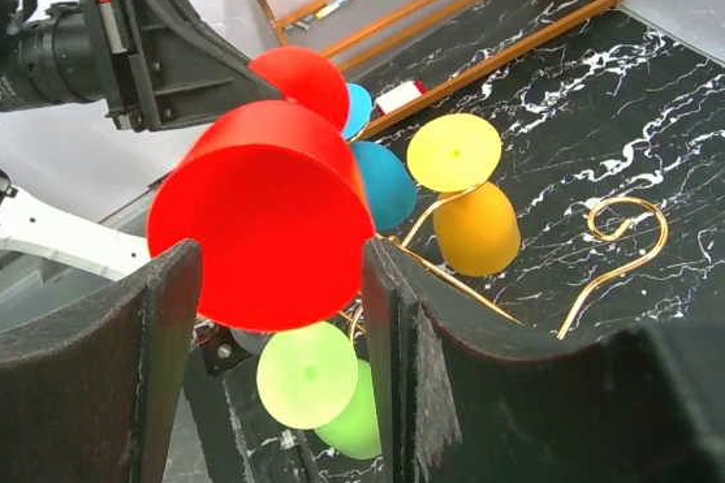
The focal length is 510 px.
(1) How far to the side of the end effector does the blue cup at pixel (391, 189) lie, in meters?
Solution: 0.101 m to the right
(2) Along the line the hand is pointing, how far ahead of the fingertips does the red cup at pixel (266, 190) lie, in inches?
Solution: 1.6 in
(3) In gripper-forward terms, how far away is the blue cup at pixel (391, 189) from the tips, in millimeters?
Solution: 267 mm
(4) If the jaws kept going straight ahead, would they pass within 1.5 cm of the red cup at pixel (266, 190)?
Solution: no
